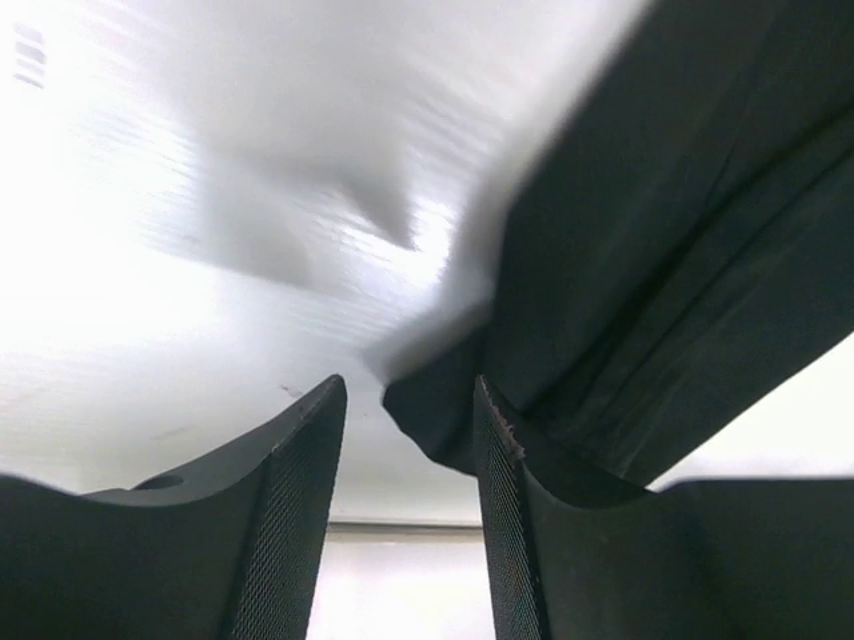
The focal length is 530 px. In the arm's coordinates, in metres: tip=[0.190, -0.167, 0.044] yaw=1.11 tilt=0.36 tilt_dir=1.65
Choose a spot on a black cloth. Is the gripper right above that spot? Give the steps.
Black cloth: at (677, 270)
Going straight down, the gripper lands at: (375, 306)
Error right in the image ≈ 0.118 m
Error up in the image ≈ -0.005 m (measured parallel to the ground, though from here the point appears above the landing spot)
Image right, in the arm's axes = (cos(yaw), sin(yaw)) = (cos(1.11), sin(1.11)) = (0.445, 0.896)
Image up, in the arm's axes = (-sin(yaw), cos(yaw)) = (-0.896, 0.445)
Move = error right × image right + error up × image up = 0.118 × (0.445, 0.896) + (-0.005) × (-0.896, 0.445) = (0.057, 0.104) m
Target = tip + move = (0.190, -0.167) + (0.057, 0.104) = (0.247, -0.063) m
Length of the move = √(0.057² + 0.104²) = 0.119 m
Lined up (within 0.02 m)? 0.119 ≥ 0.02, so no
